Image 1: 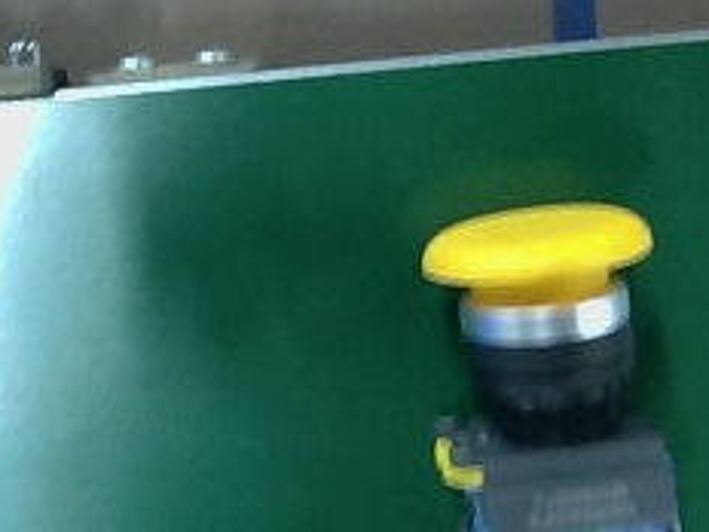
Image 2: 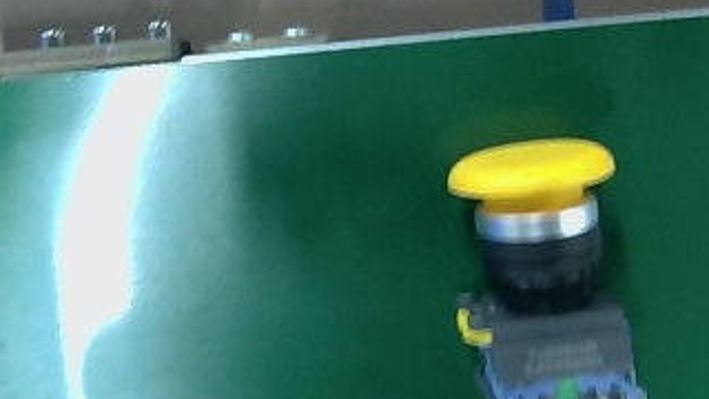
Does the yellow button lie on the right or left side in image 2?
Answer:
Right.
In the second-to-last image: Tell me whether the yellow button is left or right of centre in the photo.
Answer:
Right.
